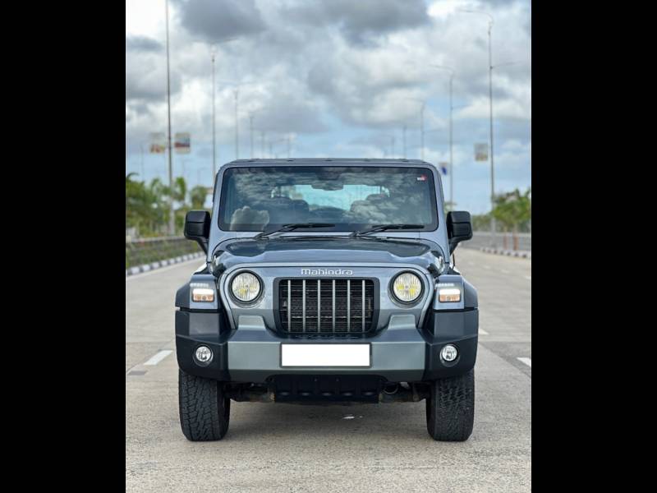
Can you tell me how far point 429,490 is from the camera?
215 inches

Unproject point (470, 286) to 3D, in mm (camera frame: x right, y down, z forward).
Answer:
(967, 270, 6758)

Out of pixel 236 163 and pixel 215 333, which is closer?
pixel 215 333

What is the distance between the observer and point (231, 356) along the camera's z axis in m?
6.29

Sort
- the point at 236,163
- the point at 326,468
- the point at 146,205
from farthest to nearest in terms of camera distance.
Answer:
the point at 146,205, the point at 236,163, the point at 326,468

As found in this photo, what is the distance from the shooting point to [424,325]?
255 inches

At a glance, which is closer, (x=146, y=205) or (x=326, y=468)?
(x=326, y=468)

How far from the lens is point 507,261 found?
4181 centimetres

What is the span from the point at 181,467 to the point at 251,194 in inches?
97.1

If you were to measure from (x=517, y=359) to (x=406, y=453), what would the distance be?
202 inches

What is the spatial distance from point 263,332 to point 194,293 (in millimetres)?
527

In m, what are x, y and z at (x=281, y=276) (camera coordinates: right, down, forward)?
(-0.31, 0.19, 6.45)

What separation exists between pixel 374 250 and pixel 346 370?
37.3 inches

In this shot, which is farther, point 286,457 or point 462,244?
point 462,244

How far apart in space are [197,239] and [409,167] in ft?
5.74

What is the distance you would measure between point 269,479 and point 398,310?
141cm

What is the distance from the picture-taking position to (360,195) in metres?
7.73

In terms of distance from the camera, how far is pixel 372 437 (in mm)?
6988

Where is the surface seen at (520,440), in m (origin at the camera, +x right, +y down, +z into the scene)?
(1.32, 1.33, 6.85)

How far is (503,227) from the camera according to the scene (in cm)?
7831

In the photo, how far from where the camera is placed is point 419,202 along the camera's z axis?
775 centimetres

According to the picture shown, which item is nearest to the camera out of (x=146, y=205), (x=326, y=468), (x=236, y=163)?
(x=326, y=468)

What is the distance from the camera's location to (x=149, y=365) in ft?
35.6
